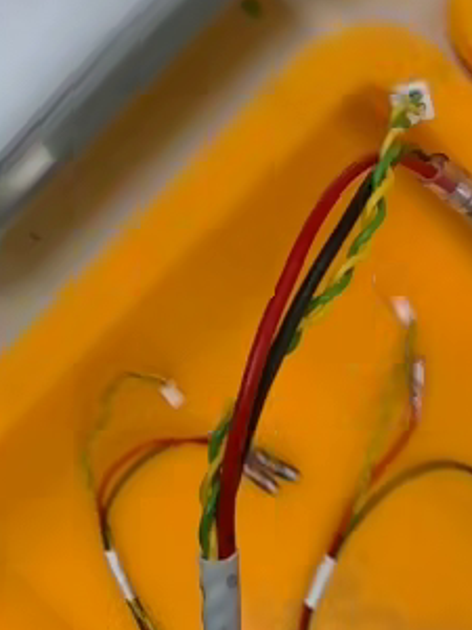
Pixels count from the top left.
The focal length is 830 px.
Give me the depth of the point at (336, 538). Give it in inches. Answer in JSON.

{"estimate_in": 12.3}

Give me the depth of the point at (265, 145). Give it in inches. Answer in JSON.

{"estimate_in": 8.5}

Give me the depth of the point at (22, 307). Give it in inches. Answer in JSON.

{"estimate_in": 12.1}

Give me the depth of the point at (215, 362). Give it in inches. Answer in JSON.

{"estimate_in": 11.8}

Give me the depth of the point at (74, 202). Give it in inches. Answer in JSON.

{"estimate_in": 11.6}

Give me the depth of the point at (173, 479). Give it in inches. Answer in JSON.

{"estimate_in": 12.4}

